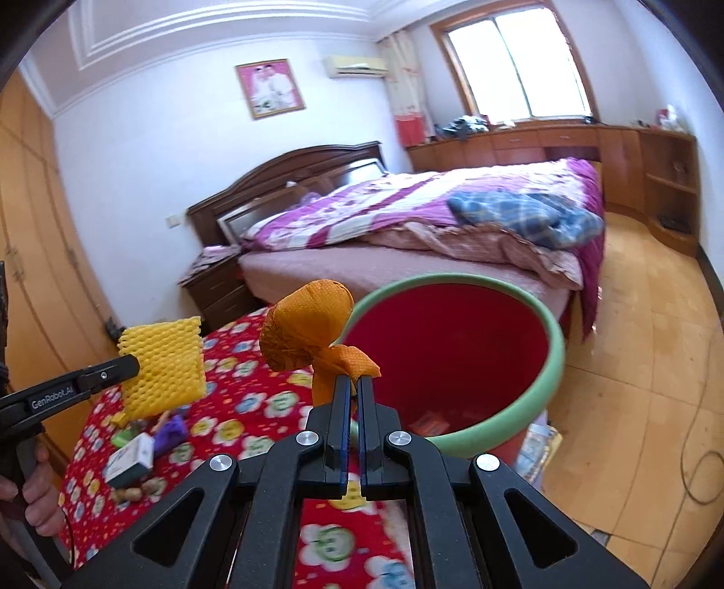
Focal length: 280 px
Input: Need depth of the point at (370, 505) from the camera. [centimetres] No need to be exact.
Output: Approximately 16 cm.
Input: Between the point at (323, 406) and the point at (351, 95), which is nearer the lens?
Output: The point at (323, 406).
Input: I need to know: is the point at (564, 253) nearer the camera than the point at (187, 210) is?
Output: Yes.
